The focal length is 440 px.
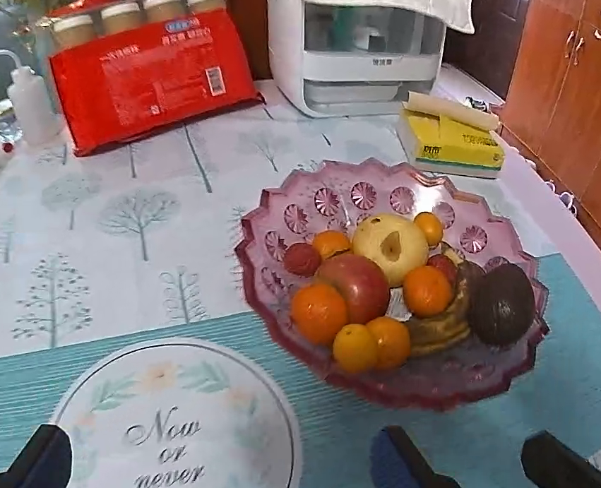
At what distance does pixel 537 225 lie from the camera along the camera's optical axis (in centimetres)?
52.5

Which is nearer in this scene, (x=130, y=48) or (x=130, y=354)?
(x=130, y=354)

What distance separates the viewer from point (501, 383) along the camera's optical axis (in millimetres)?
271

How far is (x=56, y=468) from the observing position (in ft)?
0.277

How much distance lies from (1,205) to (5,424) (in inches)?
12.95

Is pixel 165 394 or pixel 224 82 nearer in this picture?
pixel 165 394

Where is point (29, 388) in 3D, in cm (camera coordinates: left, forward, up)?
(23.1, 30.4, -11.9)

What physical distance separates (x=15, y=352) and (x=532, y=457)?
1.317ft

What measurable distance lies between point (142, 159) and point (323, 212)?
0.898 ft

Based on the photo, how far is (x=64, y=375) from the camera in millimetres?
318

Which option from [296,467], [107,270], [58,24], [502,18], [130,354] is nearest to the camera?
[296,467]

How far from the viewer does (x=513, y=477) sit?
289 millimetres

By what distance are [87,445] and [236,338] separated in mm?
155

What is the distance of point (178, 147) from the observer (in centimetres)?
57.6

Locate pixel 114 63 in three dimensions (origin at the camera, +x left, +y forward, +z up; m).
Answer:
(0.233, 0.512, 0.253)

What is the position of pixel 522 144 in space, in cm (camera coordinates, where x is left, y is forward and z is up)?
(-121.4, 209.6, 57.0)

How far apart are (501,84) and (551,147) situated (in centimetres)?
104.5

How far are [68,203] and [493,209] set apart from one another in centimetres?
53.9

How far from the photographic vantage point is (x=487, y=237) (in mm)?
413

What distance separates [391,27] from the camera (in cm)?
58.4

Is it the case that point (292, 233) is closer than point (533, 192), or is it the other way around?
point (292, 233)

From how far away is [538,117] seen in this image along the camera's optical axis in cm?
193.8

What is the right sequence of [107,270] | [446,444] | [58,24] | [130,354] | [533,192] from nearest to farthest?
1. [446,444]
2. [130,354]
3. [107,270]
4. [58,24]
5. [533,192]
